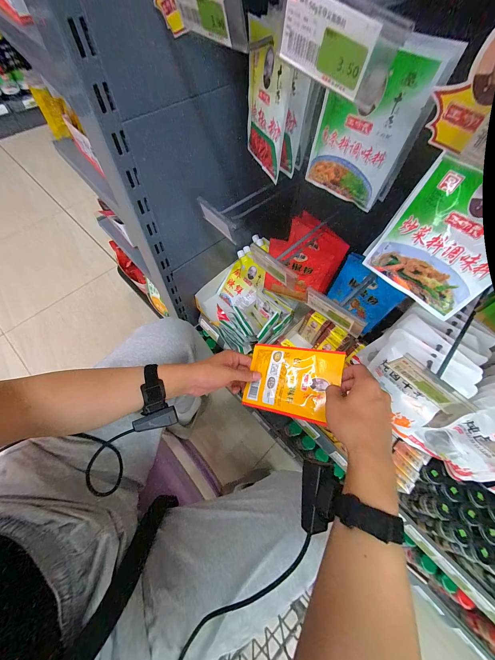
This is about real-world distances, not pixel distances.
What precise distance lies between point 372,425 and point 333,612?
166 millimetres

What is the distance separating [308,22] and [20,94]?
7.596 ft

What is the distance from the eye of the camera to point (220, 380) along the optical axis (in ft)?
1.430

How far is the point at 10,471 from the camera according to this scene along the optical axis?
36.7 centimetres

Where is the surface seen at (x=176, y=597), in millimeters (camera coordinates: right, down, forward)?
(-93, 353, 328)

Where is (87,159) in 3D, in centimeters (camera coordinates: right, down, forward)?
(-39.9, -42.5, 61.9)

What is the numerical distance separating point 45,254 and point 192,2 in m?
1.562

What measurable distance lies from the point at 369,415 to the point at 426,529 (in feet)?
1.562

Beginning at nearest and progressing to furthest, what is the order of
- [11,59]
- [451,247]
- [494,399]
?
[451,247] → [494,399] → [11,59]

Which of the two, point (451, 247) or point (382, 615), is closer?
point (382, 615)

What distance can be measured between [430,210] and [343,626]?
373mm

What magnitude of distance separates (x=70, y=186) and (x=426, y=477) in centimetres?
217.1

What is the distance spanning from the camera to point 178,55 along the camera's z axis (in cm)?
39.2

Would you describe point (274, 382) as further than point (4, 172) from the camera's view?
No

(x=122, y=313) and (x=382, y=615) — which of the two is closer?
(x=382, y=615)

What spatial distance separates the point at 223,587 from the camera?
32.9cm

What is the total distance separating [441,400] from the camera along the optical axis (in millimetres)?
325

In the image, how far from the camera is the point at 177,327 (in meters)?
0.513

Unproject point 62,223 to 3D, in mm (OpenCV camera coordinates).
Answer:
(-1069, -617, 1439)

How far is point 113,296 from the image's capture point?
1.243 metres

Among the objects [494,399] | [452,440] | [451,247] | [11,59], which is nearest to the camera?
[451,247]

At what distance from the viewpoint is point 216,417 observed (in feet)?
3.333

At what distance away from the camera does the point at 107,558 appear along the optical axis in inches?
13.39
